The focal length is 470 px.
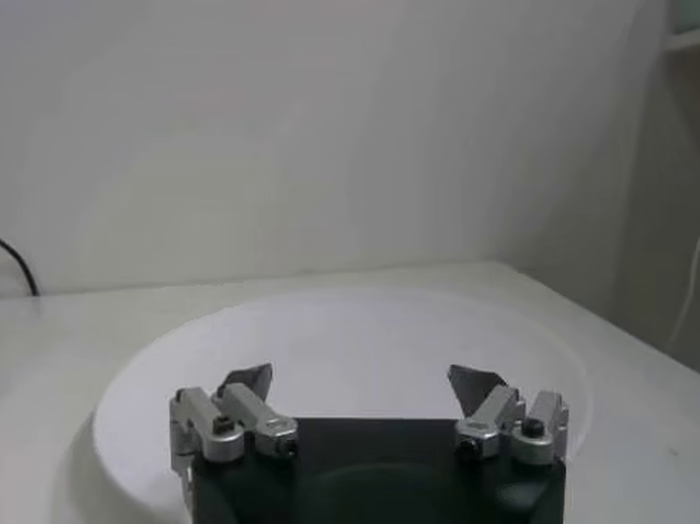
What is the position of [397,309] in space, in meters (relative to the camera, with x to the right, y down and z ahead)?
(0.045, 0.045, 0.447)

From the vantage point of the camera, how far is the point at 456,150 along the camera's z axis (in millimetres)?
611

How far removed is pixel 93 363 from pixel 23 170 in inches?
12.21

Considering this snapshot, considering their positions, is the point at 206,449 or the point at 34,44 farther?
the point at 34,44

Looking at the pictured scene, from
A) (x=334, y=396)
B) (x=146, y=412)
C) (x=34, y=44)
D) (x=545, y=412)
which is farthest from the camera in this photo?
(x=34, y=44)

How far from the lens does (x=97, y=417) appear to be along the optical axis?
0.268m

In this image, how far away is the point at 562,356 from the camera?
1.056ft

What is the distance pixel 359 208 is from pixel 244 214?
0.495 feet

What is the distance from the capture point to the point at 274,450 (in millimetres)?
139

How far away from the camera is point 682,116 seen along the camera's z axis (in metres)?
0.630

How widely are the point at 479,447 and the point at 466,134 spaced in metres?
0.526

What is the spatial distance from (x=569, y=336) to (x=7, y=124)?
665 mm

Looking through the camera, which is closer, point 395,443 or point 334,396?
point 395,443

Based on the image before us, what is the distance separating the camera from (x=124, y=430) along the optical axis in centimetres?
26.5

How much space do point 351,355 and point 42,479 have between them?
22.6 centimetres

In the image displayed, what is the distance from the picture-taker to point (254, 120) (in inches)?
22.70

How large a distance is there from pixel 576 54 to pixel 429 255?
314mm

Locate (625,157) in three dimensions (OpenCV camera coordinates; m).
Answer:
(0.373, -0.142, 0.638)

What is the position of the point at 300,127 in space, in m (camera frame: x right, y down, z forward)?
(-0.063, -0.169, 0.584)

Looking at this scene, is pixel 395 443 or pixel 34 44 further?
pixel 34 44

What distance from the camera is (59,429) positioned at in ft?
1.026

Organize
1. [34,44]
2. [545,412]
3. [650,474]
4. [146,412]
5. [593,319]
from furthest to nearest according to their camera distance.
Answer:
1. [34,44]
2. [593,319]
3. [146,412]
4. [650,474]
5. [545,412]

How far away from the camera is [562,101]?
1.997ft
